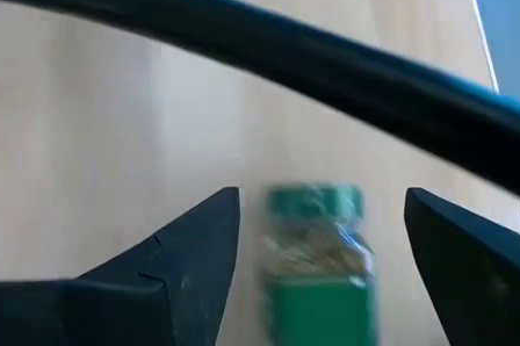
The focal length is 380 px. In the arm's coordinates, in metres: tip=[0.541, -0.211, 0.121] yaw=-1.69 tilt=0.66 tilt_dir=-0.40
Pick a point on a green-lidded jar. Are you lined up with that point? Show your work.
Green-lidded jar: at (319, 264)
Where the gripper would land if lowered straight down: (290, 213)
Error right in the picture ~ 0.010 m
Error up in the picture ~ -0.019 m
Picture right, in the arm's axes = (cos(yaw), sin(yaw)) = (cos(-1.69), sin(-1.69)) = (-0.119, -0.993)
Picture up, in the arm's axes = (-sin(yaw), cos(yaw)) = (0.993, -0.119)
Move = error right * picture right + error up * picture up = 0.010 * (-0.119, -0.993) + (-0.019) * (0.993, -0.119) = (-0.020, -0.008) m
Goal = tip + move = (0.541, -0.211) + (-0.020, -0.008) = (0.521, -0.219) m
Length of the move = sqrt((-0.020)**2 + (-0.008)**2) = 0.022 m
Lined up (within 0.02 m)? 0.022 >= 0.02, so no
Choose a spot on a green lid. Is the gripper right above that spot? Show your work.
Green lid: at (313, 201)
Where the gripper would land if lowered straight down: (290, 213)
Error right in the picture ~ 0.009 m
Error up in the picture ~ 0.005 m
Picture right, in the arm's axes = (cos(yaw), sin(yaw)) = (cos(-1.69), sin(-1.69)) = (-0.119, -0.993)
Picture up, in the arm's axes = (-sin(yaw), cos(yaw)) = (0.993, -0.119)
Move = error right * picture right + error up * picture up = 0.009 * (-0.119, -0.993) + 0.005 * (0.993, -0.119) = (0.004, -0.010) m
Goal = tip + move = (0.541, -0.211) + (0.004, -0.010) = (0.545, -0.221) m
Length of the move = sqrt(0.004**2 + (-0.010)**2) = 0.011 m
Lined up (within 0.02 m)? 0.011 < 0.02, so yes
